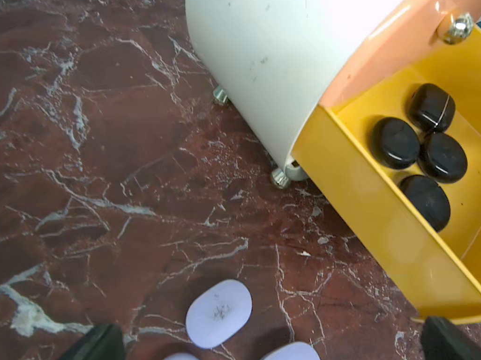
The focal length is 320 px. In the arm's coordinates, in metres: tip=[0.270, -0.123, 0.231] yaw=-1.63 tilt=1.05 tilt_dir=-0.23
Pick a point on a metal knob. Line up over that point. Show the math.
Metal knob: pixel (455, 28)
Spot straight below the gripper: (203, 349)
Error right in the image ~ 0.133 m
Error up in the image ~ 0.176 m
Image right, in the arm's axes = (cos(yaw), sin(yaw)) = (cos(-1.63), sin(-1.63)) = (-0.059, -0.998)
Image up, in the arm's axes = (-sin(yaw), cos(yaw)) = (0.998, -0.059)
Move = error right * image right + error up * image up = 0.133 * (-0.059, -0.998) + 0.176 * (0.998, -0.059) = (0.168, -0.143) m
Goal = tip + move = (0.270, -0.123) + (0.168, -0.143) = (0.438, -0.266) m
Length of the move = sqrt(0.168**2 + (-0.143)**2) = 0.221 m
Lined up before moving (within 0.02 m)? 0.221 >= 0.02, so no
